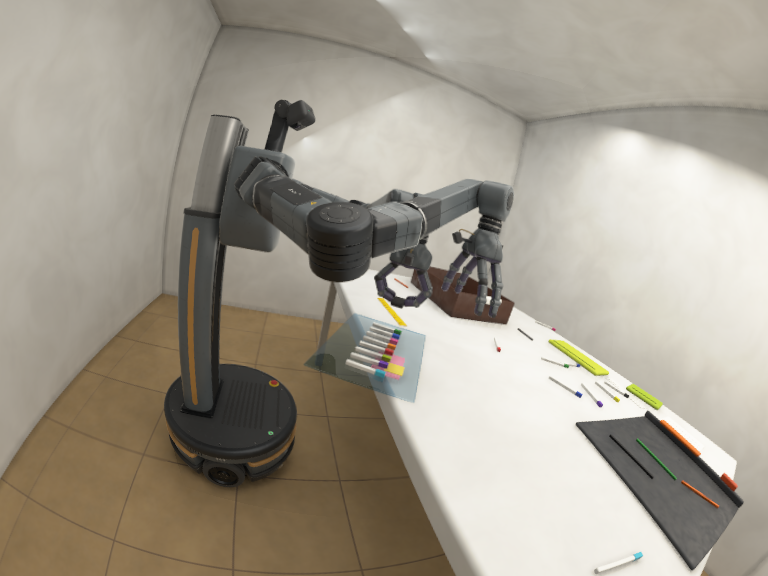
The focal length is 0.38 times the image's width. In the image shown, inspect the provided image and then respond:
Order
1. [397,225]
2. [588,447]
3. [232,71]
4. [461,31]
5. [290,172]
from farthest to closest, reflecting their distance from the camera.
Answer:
[232,71], [461,31], [290,172], [588,447], [397,225]

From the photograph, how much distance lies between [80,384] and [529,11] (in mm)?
3296

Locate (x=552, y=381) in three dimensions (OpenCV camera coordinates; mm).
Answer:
(612, 340, 913)

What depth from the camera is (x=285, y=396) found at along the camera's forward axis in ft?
3.998

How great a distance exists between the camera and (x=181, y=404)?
0.927 m

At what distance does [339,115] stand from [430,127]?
85.2 cm

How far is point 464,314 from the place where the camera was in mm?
1380

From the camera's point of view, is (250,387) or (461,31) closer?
(250,387)

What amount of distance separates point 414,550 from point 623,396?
1047 millimetres

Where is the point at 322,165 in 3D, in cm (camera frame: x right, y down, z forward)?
(-52.6, -104.8, 233.4)

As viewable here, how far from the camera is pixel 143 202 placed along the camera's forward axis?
1596 mm

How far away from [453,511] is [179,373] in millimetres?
1704

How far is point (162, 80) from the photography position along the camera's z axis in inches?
48.92

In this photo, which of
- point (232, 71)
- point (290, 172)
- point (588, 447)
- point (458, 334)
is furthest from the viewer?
point (232, 71)

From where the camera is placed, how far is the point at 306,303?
2687mm

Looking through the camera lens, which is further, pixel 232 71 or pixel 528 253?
pixel 528 253

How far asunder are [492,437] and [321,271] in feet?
1.667

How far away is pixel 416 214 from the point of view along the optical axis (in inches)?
19.47

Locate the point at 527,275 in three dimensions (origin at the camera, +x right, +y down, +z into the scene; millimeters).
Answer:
(1350, -118, 2544)

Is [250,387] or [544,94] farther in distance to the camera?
[544,94]

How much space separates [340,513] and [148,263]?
2.294m

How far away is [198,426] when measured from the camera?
86.5cm

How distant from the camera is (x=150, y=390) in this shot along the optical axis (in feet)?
3.880
